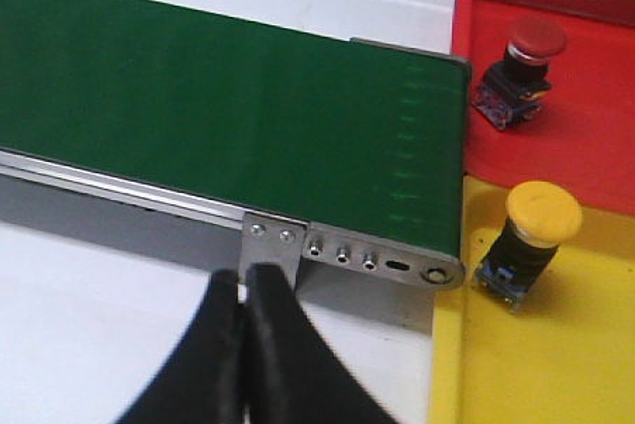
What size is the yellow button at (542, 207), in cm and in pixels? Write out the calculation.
Physical span ≈ 3.5 cm
Edges: (528, 182), (561, 241)
Apparent span = sqrt((561 - 528)^2 + (241 - 182)^2) = 68 px
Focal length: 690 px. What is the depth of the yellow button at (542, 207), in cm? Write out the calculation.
Depth = focal length * physical span / apparent span = 690 * 3.5 / 68 = 35.5 cm
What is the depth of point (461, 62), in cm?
44.1
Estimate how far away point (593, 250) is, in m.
0.428
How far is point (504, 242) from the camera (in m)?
0.376
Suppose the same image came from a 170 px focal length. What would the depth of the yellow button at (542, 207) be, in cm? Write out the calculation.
Depth = focal length * physical span / apparent span = 170 * 3.5 / 68 = 8.8 cm
